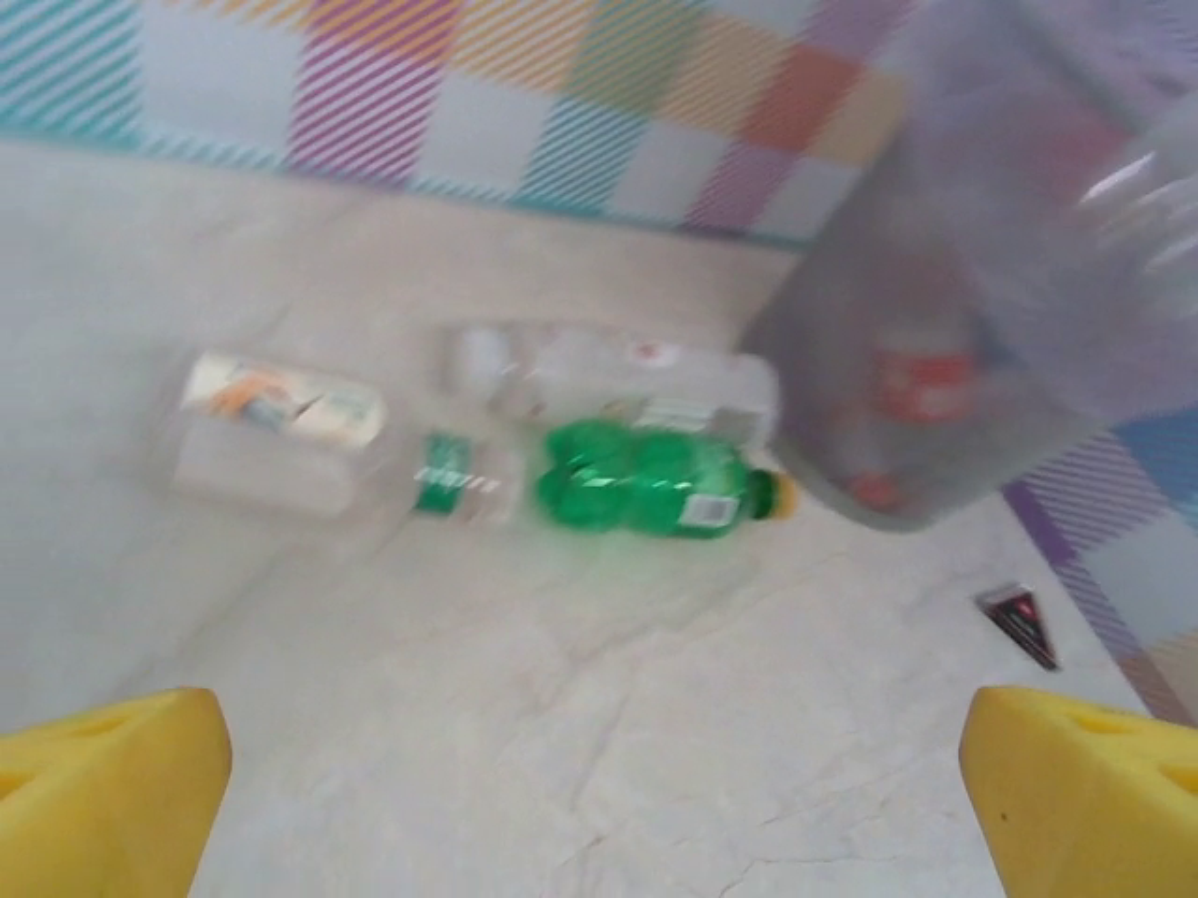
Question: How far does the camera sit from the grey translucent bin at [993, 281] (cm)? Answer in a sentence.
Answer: The grey translucent bin at [993, 281] lies at roughly 35.7 centimeters from the camera.

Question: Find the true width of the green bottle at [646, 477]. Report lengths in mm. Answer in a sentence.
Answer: The breadth of the green bottle at [646, 477] is about 56 millimeters.

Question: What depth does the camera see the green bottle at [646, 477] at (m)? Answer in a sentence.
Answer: The z-distance from the camera to the green bottle at [646, 477] is 0.383 meters.

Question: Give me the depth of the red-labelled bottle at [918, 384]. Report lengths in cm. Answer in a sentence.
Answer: From the lens, the red-labelled bottle at [918, 384] is about 42.8 centimeters away.

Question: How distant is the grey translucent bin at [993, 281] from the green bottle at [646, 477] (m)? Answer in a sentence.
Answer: The estimated distance from the grey translucent bin at [993, 281] to the green bottle at [646, 477] is 0.196 meters.

